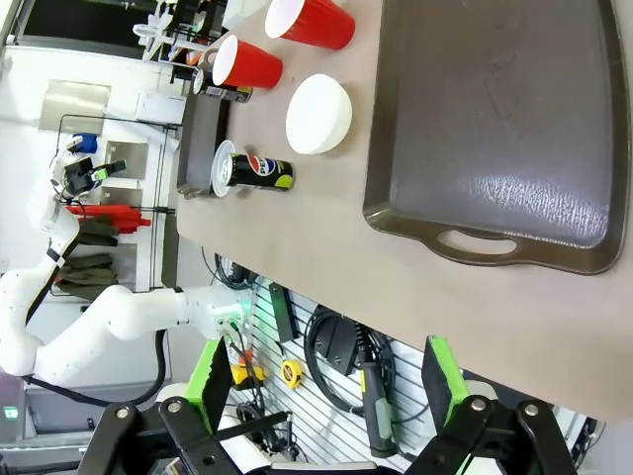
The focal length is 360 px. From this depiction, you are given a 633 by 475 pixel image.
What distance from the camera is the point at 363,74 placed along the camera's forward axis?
0.45m

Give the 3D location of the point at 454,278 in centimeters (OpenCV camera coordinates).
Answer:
(14.2, 3.4, 35.2)

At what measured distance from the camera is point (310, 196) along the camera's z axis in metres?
0.54

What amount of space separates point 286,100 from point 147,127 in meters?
3.72

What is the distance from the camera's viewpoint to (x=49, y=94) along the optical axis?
2894 millimetres

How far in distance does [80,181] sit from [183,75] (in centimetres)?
313.7

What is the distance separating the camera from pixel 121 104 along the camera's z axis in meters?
3.40

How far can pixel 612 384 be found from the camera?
214 millimetres

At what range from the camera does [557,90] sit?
9.94 inches

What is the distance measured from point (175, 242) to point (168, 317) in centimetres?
330.8

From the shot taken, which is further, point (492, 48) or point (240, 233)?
point (240, 233)

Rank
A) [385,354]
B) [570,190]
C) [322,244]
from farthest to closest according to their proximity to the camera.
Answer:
[385,354] → [322,244] → [570,190]

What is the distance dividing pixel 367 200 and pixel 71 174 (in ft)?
2.37

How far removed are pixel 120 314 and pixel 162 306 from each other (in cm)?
12.1

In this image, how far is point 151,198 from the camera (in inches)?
149.00

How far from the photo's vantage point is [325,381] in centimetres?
72.9

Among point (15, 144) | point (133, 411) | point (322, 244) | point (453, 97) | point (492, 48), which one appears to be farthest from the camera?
point (15, 144)

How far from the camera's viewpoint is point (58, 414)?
3267 mm

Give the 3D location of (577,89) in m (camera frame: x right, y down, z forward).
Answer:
(0.232, -0.139, 0.238)

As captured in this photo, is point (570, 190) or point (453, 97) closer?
point (570, 190)

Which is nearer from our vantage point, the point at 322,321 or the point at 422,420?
the point at 422,420

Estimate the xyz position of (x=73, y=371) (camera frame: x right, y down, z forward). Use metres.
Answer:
(-0.619, 0.320, 0.723)

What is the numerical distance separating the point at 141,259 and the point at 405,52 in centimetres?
397.8
